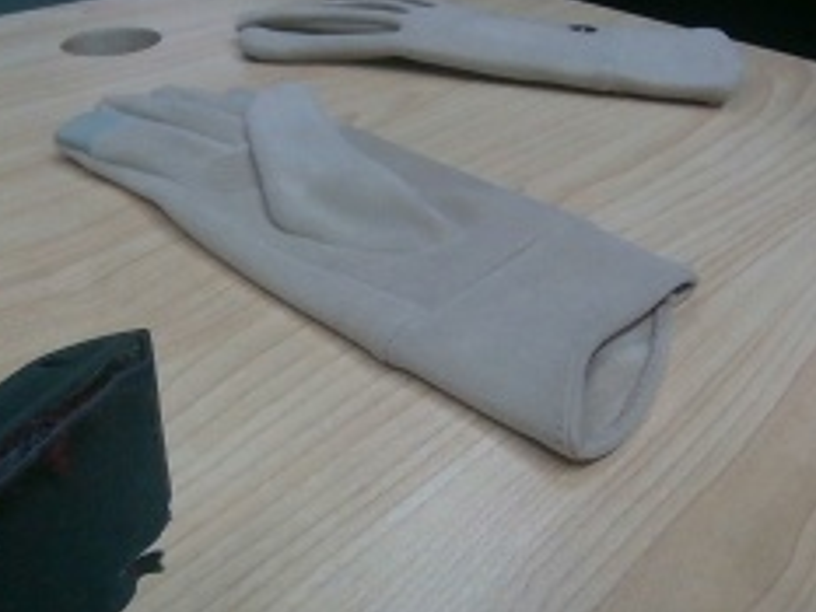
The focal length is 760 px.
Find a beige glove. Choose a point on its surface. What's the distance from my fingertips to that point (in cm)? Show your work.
Where the fingertips would meet: at (530, 386), depth ≈ 11.4 cm
Beige glove: at (670, 64), depth ≈ 35.5 cm
Forward = object depth − fingertip depth = 35.5 − 11.4 = 24.1 cm
Right of the fingertips ≈ 8.6 cm
Down from the fingertips ≈ -13.5 cm
Straight-line distance = √(forward² + right² + down²) = √(24.1² + 8.6² + (-13.5)²) = 28.9 cm
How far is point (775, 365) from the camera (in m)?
0.20
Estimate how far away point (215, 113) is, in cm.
29.1
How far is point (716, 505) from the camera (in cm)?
16.5
